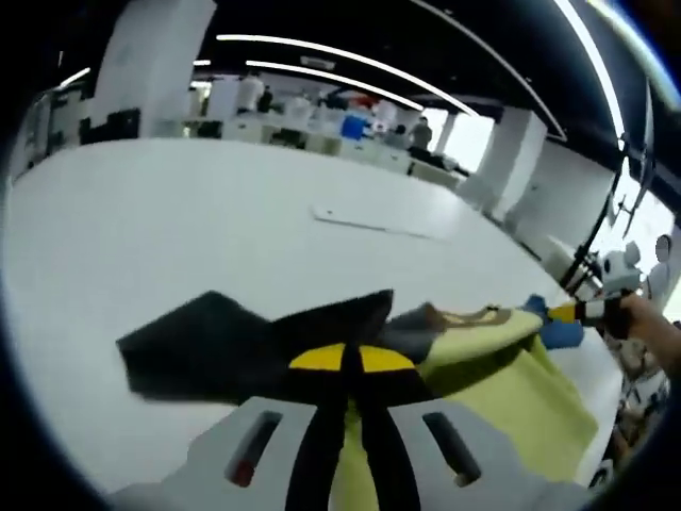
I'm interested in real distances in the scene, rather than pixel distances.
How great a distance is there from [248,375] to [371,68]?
6.579m

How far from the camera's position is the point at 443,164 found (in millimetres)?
2486

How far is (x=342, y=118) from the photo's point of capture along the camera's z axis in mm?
2031

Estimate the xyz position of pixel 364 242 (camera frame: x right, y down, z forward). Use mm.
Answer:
(23, -12, 335)

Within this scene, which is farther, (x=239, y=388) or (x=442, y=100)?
(x=442, y=100)

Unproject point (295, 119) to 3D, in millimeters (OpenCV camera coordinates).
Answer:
(-510, -1237, 1857)

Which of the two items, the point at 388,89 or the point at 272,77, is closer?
the point at 272,77

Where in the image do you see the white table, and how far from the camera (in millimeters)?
[213, 224], 262 millimeters

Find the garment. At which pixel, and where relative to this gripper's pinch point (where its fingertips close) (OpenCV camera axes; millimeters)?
[468, 367], offset (115, 60, 46)

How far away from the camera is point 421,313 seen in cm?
22.0

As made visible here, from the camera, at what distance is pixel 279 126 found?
1815 millimetres

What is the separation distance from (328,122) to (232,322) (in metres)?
2.304

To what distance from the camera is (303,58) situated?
169.29 inches

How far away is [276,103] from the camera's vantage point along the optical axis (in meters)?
4.718

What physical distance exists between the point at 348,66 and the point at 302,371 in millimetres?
6688

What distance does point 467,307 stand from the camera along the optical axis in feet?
0.870

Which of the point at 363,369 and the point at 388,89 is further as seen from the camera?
the point at 388,89

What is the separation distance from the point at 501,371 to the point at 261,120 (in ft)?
7.604

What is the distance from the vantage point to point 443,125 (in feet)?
16.519
